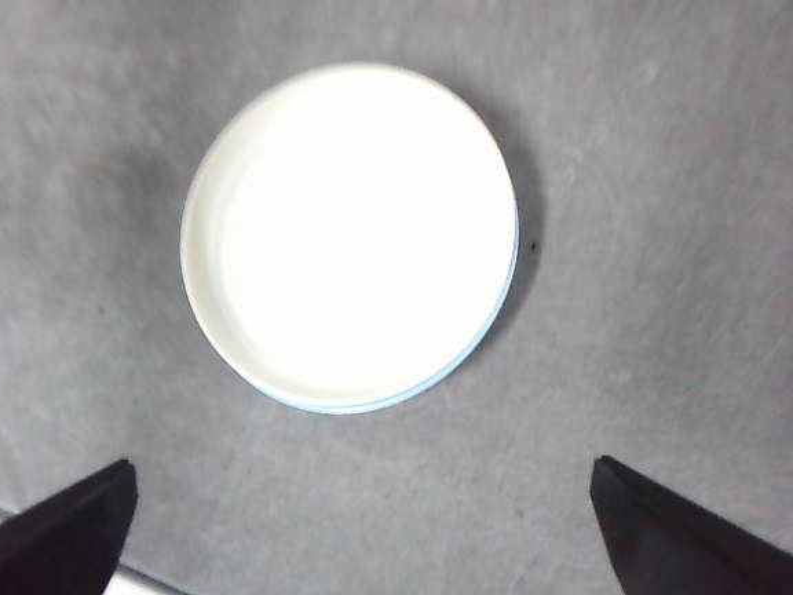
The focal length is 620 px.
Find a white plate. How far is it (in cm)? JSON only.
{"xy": [350, 223], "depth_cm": 39.0}
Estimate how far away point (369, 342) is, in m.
0.38
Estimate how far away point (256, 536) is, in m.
0.38
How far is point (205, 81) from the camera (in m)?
0.46
